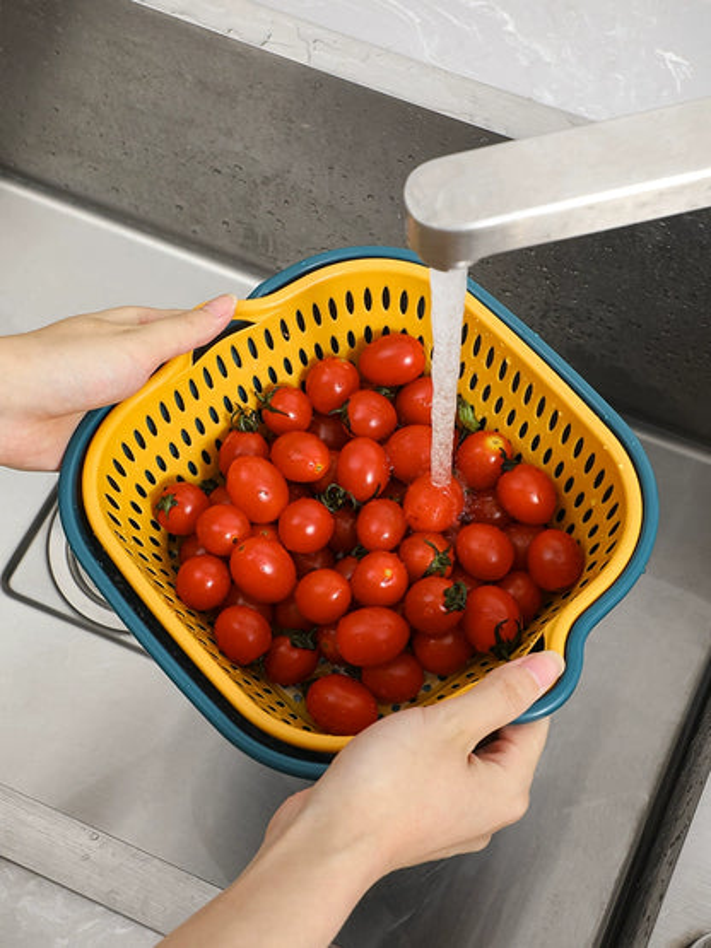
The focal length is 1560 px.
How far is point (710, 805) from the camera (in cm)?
62.9
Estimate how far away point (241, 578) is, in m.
0.671
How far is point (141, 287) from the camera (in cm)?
85.3
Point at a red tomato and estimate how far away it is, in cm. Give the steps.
Position in the image: (493, 620)
Opposite edges: (484, 586), (501, 656)
Apparent size = sqrt((501 - 484)**2 + (656 - 586)**2) = 72 px
Actual size ~ 3.0 cm
Depth = focal length * actual size / apparent size = 1560 * 3.0 / 72 = 65.0 cm
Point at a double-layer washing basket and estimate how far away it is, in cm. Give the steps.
Position in the image: (281, 356)
Opposite edges: (65, 525), (629, 433)
Apparent size = sqrt((629 - 65)**2 + (525 - 433)**2) = 571 px
Actual size ~ 24.1 cm
Depth = focal length * actual size / apparent size = 1560 * 24.1 / 571 = 65.8 cm
